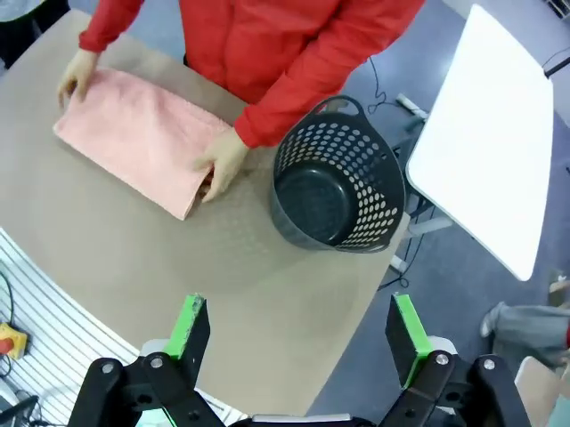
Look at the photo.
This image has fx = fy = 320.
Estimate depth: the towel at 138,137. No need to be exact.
636 millimetres.

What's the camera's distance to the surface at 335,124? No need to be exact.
It's about 581 millimetres away.

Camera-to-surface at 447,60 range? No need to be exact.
Its depth is about 2252 millimetres.

